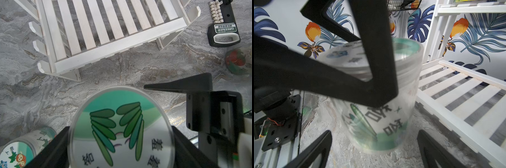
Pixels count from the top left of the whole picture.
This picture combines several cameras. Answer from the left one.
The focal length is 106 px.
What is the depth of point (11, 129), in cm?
31.3
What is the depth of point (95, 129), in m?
0.084
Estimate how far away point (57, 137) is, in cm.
7.9
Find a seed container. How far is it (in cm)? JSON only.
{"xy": [121, 137], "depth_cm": 8.1}
